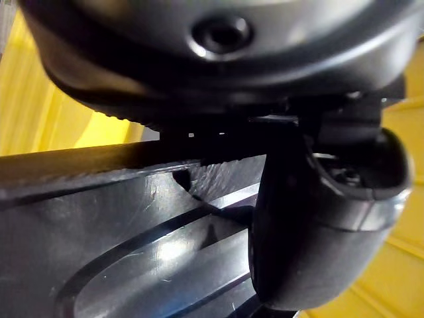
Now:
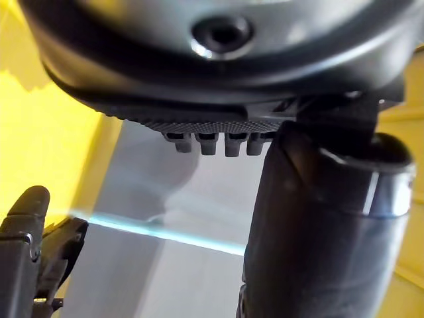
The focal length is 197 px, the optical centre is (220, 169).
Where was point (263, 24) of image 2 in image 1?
on the gripper
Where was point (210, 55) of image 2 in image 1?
moved
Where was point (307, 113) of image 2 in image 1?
on the gripper
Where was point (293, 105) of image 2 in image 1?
on the gripper
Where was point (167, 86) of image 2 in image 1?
on the gripper
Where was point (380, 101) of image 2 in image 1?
on the gripper
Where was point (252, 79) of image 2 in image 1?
on the gripper
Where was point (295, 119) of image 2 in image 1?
on the gripper
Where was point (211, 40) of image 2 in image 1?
on the gripper
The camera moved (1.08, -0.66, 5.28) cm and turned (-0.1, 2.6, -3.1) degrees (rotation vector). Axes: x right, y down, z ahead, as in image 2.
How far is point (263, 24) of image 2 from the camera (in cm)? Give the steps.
In image 1: it moves with the camera, so can't triangulate
Depth by eye ≈ 3.9 cm
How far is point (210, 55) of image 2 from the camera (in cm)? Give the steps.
In image 1: it moved, so can't triangulate
Depth by eye ≈ 4.3 cm
